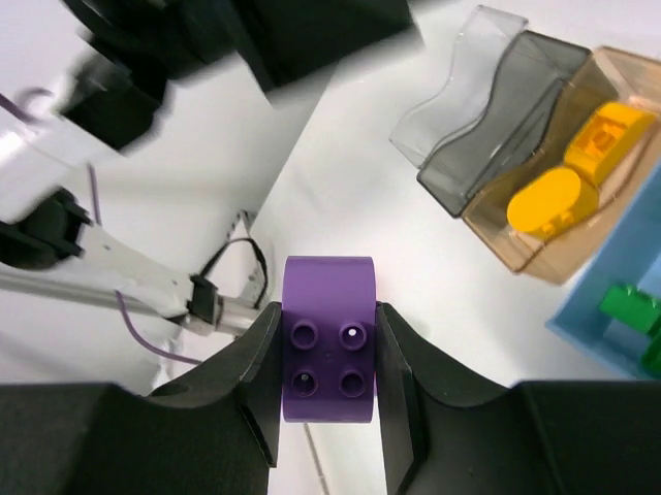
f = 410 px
distance camera pixel 247,215
Tell me briefly. Answer: In camera coordinates, pixel 247,215 has a depth of 997 mm.
Tell me how far it is between pixel 486,336 and pixel 571,328. Answer in a sentence. Answer: The segment joining pixel 486,336 and pixel 571,328 has a length of 113 mm.
In this image, is pixel 203,236 over 500 mm away from the camera? Reply YES or NO. Answer: YES.
Estimate the distance that separates pixel 203,236 and pixel 261,236. Tell me briefly. Answer: Pixel 203,236 and pixel 261,236 are 244 mm apart.
Pixel 537,342 is further than pixel 571,328 by how much? Answer in a sentence. Answer: Pixel 537,342 is farther from the camera than pixel 571,328 by 69 mm.
Camera-to-pixel 385,36 range? Tell me briefly. Answer: Pixel 385,36 sits 199 mm from the camera.
What's the camera's distance to pixel 261,236? Tell me briefly. Answer: The photo places pixel 261,236 at a depth of 859 mm.
